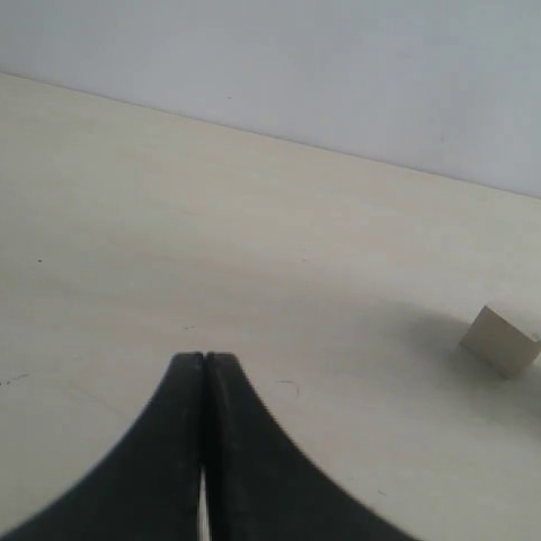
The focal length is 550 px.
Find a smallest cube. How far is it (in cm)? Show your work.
Position in the image: (507, 335)
Endpoints: (488, 362), (526, 310)
Span in the image = sqrt((526 - 488)^2 + (362 - 310)^2) = 64 px
True span ≈ 4.7 cm
Distance from the camera = focal length * true span / span in the image = 550 * 4.7 / 64 = 40.4 cm
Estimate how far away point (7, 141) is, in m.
0.550
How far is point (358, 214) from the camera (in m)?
0.558
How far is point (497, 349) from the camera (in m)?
0.404
